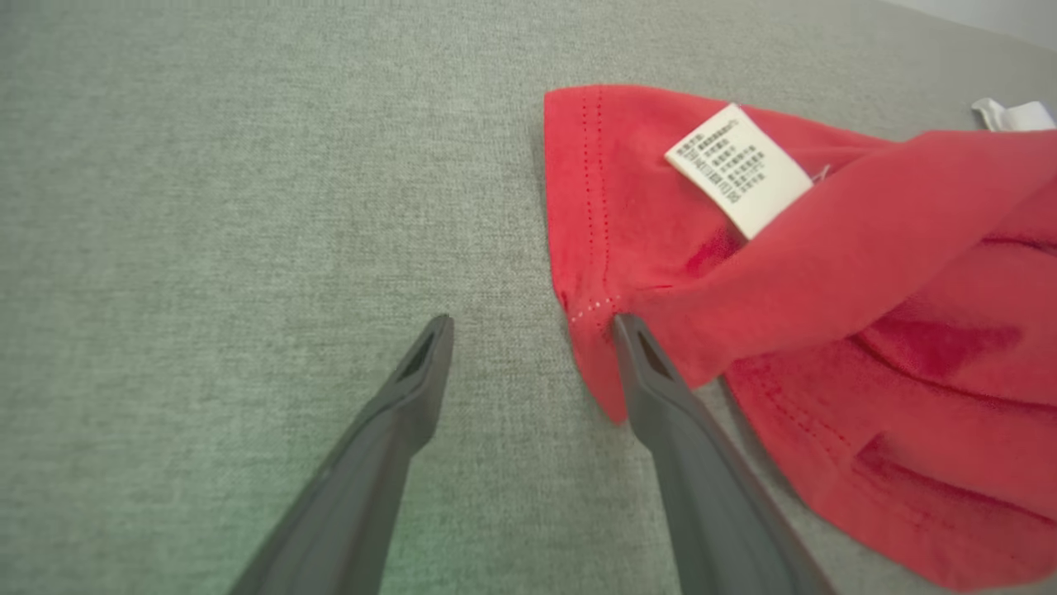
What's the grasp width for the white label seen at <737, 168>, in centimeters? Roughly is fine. 3 cm
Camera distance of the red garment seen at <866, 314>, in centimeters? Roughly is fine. 10 cm
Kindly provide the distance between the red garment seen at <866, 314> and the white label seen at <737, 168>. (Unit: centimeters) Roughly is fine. 5 cm
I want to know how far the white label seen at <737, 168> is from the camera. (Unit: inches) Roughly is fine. 4 in
